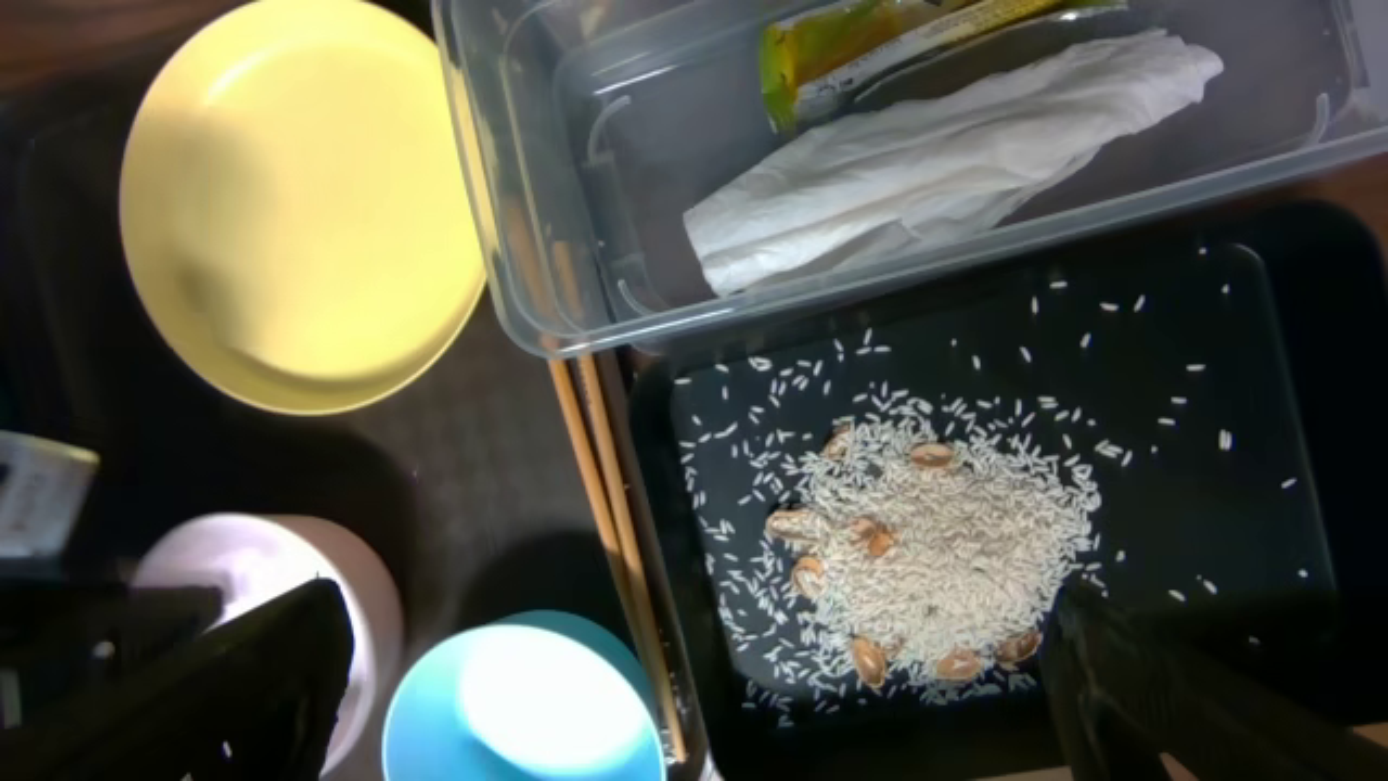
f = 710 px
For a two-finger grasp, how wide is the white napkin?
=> Approximately 0.052 metres
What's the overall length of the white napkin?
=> Approximately 0.193 metres
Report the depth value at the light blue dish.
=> Approximately 0.329 metres
